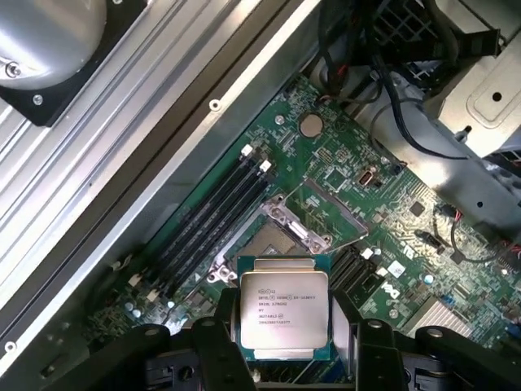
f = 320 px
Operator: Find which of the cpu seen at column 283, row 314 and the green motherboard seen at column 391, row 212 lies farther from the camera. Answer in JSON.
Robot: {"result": "green motherboard"}
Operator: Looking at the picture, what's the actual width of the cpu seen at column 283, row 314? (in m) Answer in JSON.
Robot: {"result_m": 0.037}
